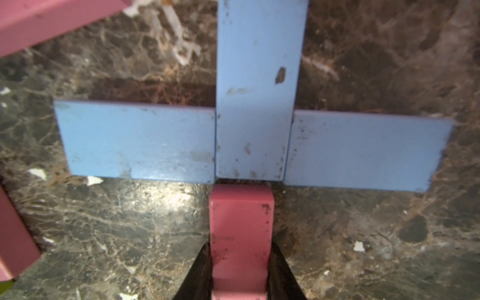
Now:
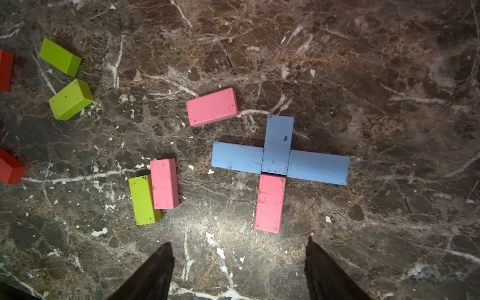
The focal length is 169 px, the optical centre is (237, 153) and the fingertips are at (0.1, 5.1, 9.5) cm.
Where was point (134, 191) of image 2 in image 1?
out of view
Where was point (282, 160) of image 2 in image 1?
[272, 143]
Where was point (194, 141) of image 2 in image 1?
[20, 103]
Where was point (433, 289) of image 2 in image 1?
out of view
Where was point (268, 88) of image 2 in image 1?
out of view
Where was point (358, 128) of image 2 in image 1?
[468, 36]
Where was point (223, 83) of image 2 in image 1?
out of view
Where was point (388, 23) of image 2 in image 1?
out of view
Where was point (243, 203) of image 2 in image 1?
[185, 237]
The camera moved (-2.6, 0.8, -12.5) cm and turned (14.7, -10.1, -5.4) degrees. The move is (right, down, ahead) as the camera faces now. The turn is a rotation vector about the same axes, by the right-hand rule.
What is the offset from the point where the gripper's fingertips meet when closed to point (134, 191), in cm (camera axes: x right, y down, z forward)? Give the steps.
Match in image 1: out of view, so can't triangulate
Depth ≈ 22.5 cm
Right of the camera ≈ -13.8 cm
Down from the camera ≈ 4.6 cm
Offset = (right, down, depth) − fingertips = (-13.8, 4.6, 22.5) − (0.1, 5.1, 9.5) = (-13.9, -0.5, 13.0) cm
Is that point where the fingertips would close? no
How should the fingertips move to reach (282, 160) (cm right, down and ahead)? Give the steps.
Match in image 1: (272, 143)
Lens distortion: small
Without the rotation = (272, 143) rotated by (-14.7, 10.1, 5.4) degrees = (305, 193)
Shift in y = 193 − 160 = 33 px
Pixels from centre = 193 − 153 = 40 px
Depth = (focal length × move down − pixels from centre × move ahead) / shift = (169 × 0.8 − 40 × (-12.5)) / 33 = (135.2 − (-500)) / 33 = 635.2 / 33 = 19.2 cm
Right of the camera = (x − centre x) × depth / focal length = (282 − 237) × 19.2 / 169 = 5.1 cm
Down from the camera = (y − centre y) × depth / focal length = (160 − 153) × 19.2 / 169 = 0.8 cm
Offset = (right, down, depth) − fingertips = (5.1, 0.8, 19.2) − (0.1, 5.1, 9.5) = (5.0, -4.3, 9.7) cm
Is that point where the fingertips would close? no
